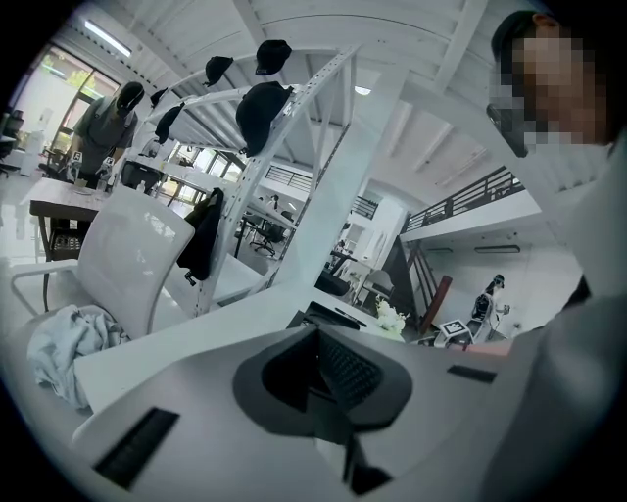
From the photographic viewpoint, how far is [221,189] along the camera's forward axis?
1.204 ft

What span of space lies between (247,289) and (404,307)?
332.8 cm

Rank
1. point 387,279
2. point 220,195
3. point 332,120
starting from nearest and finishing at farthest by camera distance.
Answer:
point 220,195 < point 332,120 < point 387,279

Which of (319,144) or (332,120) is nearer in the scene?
(319,144)

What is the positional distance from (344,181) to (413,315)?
10.984 feet

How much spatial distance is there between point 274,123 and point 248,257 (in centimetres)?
263.1

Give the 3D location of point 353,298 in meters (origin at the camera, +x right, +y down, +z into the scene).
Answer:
(0.743, 0.846, 2.585)

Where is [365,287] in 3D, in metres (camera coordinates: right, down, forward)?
(0.922, 0.612, 2.431)

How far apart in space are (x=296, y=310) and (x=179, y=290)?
41.5cm

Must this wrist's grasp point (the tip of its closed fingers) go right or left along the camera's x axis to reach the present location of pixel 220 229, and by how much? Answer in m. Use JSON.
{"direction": "left", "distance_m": 0.264}

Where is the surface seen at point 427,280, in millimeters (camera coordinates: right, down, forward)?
(2773, 687, 2998)

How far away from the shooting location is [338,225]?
0.759m

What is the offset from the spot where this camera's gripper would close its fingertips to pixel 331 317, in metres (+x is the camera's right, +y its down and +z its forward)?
(0.037, 0.099, 0.219)

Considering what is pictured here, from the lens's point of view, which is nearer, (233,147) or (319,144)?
(319,144)

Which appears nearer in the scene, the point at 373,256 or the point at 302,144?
the point at 302,144

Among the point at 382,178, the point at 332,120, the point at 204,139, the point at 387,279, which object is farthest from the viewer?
the point at 382,178

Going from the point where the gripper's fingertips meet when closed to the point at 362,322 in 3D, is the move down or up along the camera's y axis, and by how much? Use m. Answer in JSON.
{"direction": "down", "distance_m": 0.240}

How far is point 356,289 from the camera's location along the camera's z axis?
2574 millimetres

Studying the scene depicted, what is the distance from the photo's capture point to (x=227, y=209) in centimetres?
36.6

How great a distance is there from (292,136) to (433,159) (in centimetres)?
627.1

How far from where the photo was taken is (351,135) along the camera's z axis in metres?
0.750

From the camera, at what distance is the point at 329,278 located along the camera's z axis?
4.135 feet

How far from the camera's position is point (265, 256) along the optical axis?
3.219 m

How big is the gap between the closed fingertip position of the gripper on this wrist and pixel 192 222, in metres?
0.404

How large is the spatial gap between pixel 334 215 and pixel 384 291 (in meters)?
2.006

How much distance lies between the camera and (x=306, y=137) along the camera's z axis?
0.625 metres

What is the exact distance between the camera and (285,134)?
36.6 cm
